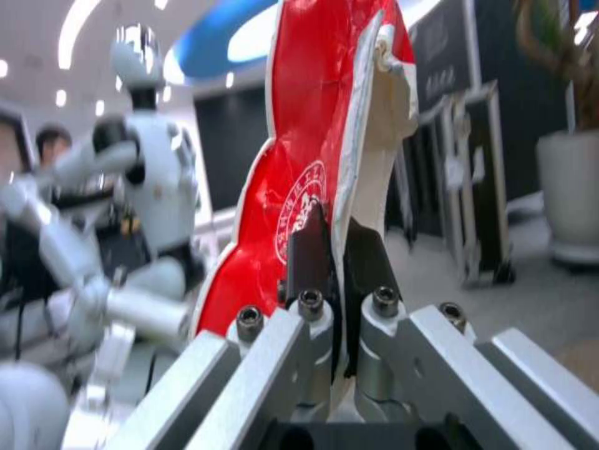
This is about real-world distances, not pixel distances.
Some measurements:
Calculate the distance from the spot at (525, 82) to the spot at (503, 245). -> 108cm
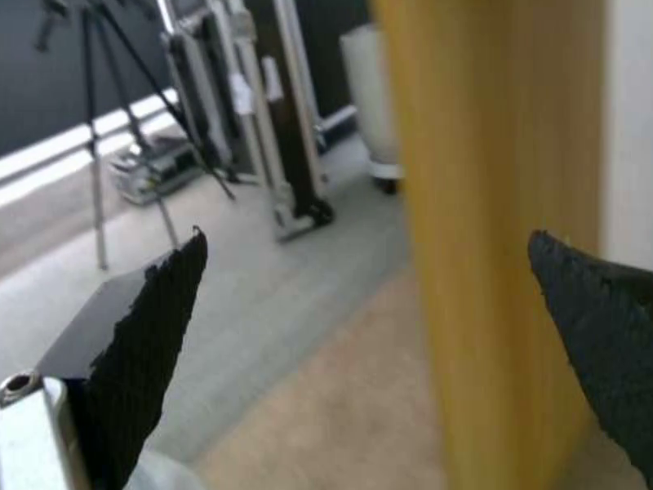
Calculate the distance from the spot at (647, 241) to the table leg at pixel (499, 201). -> 58cm
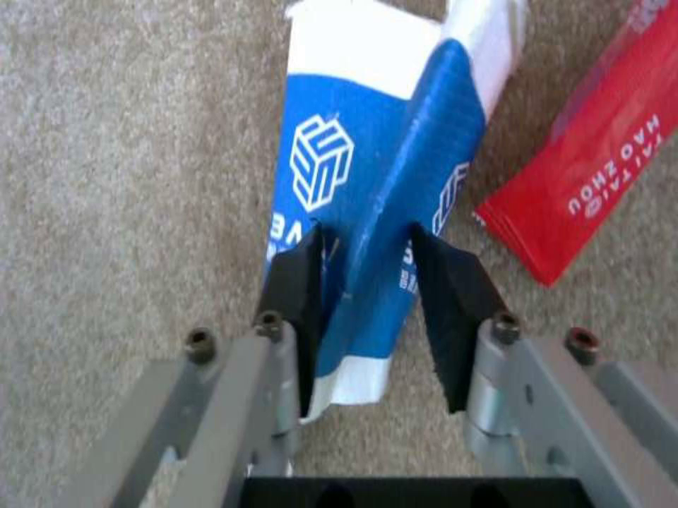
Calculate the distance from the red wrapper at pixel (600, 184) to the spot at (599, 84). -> 2cm
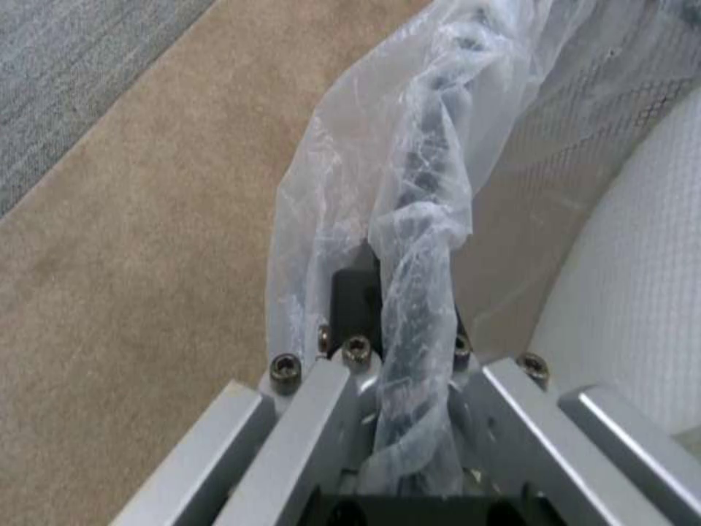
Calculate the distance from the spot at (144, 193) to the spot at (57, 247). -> 10cm
